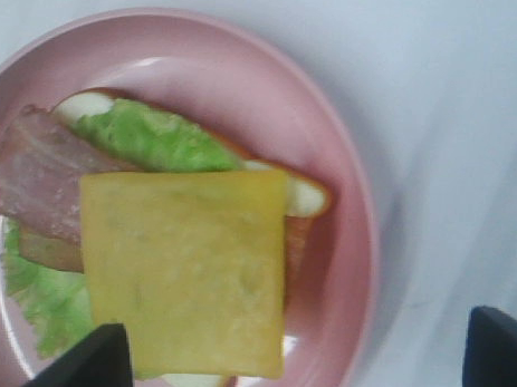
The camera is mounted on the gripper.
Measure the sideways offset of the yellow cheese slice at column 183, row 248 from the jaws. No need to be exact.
That's 0.04 m to the left.
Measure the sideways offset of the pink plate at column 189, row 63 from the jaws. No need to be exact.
That's 0.04 m to the left.
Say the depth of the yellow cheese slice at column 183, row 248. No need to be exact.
It's about 0.22 m away.
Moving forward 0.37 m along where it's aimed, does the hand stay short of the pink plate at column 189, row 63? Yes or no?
no
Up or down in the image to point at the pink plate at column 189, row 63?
Camera frame says up.
